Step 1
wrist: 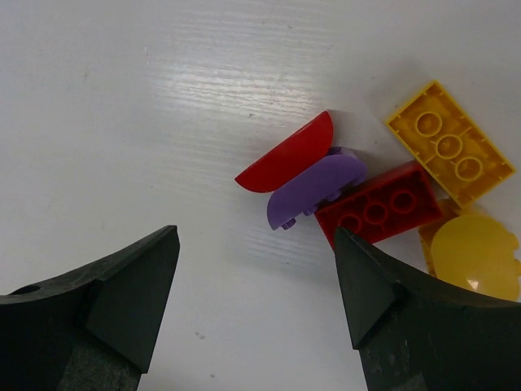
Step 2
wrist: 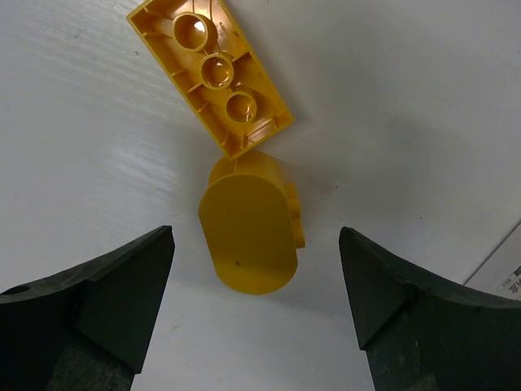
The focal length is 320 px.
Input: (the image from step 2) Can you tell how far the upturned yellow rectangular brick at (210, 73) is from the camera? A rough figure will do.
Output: Roughly 119 millimetres from the viewpoint.
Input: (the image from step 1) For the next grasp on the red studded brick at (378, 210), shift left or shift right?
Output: I'd say right.
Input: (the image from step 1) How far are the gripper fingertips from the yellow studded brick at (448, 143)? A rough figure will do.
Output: Looks like 111 millimetres.
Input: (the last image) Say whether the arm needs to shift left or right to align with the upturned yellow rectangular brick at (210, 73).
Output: For the upturned yellow rectangular brick at (210, 73), it's left.
